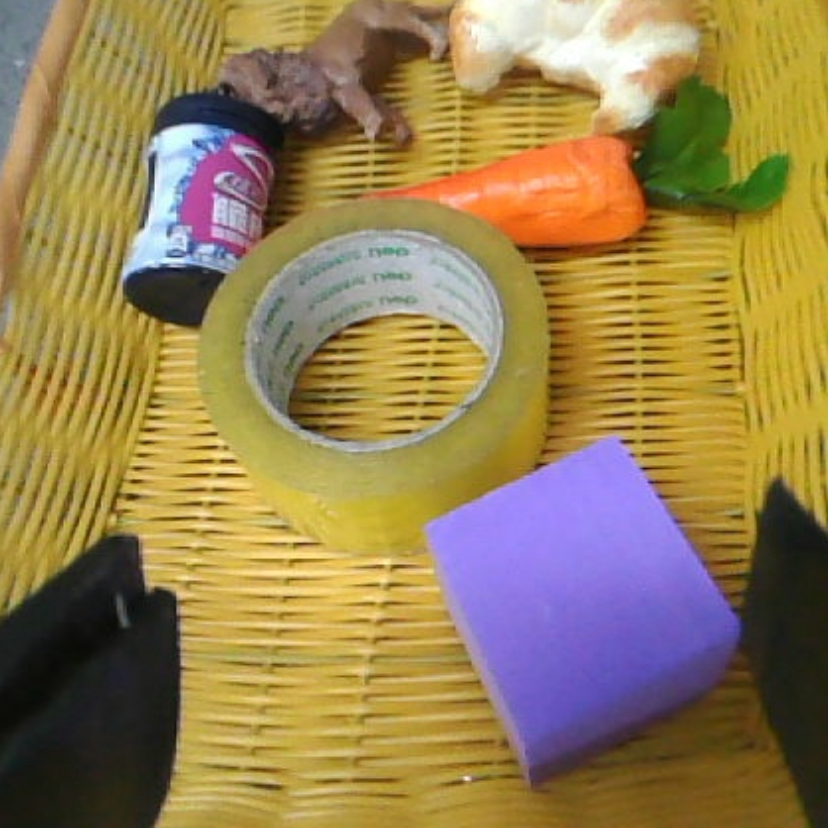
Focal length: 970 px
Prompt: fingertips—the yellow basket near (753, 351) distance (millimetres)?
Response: 244 mm

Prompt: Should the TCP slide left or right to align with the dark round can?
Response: left

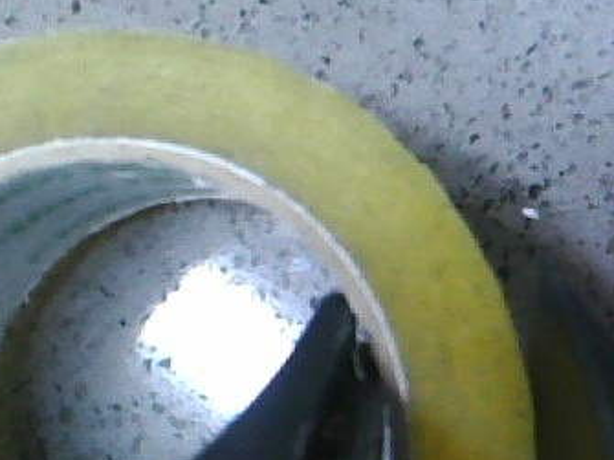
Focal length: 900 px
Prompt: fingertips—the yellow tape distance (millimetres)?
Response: 43 mm

